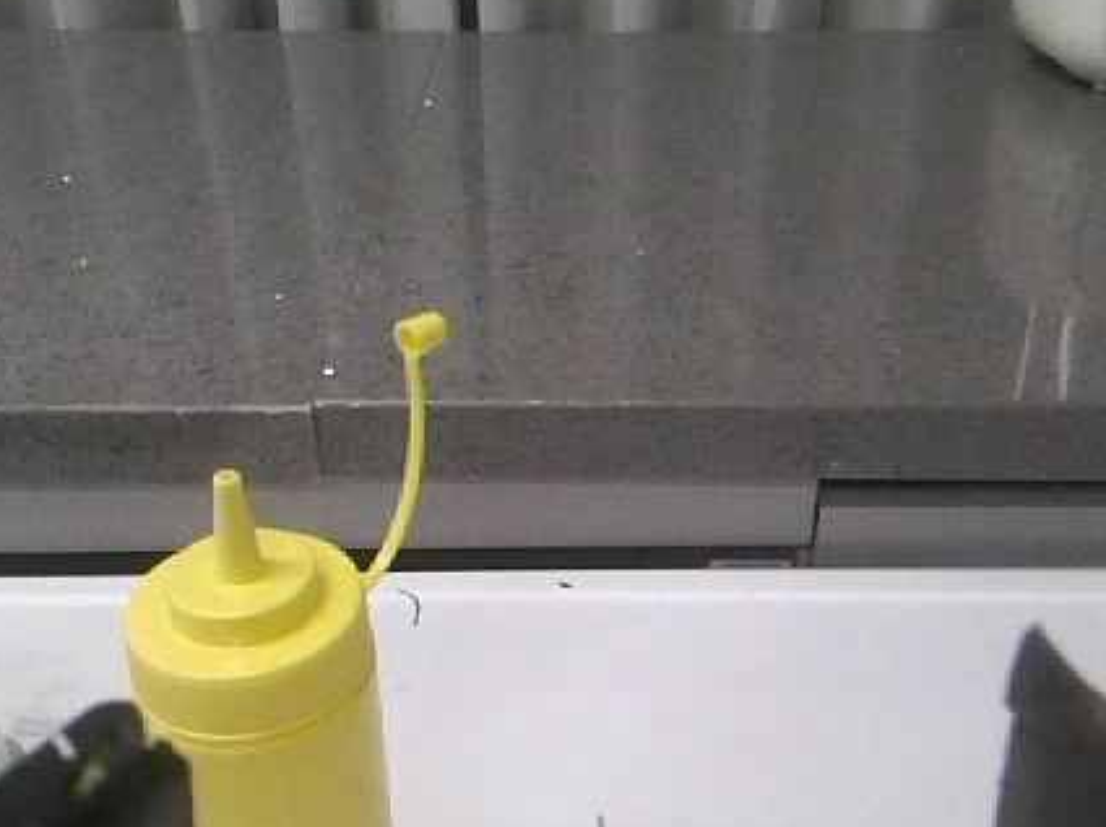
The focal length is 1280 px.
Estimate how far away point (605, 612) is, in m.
0.582
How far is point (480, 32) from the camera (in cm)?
110.2
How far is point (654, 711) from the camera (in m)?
0.528
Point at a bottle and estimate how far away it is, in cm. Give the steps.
Position in the image: (251, 651)
Endpoints: (134, 682), (376, 698)
Size in the image = sqrt((376 - 134)**2 + (698 - 682)**2) = 243 px
Actual size ~ 6.1 cm
Distance from the camera = focal length * actual size / size in the image = 1280 * 6.1 / 243 = 32.1 cm
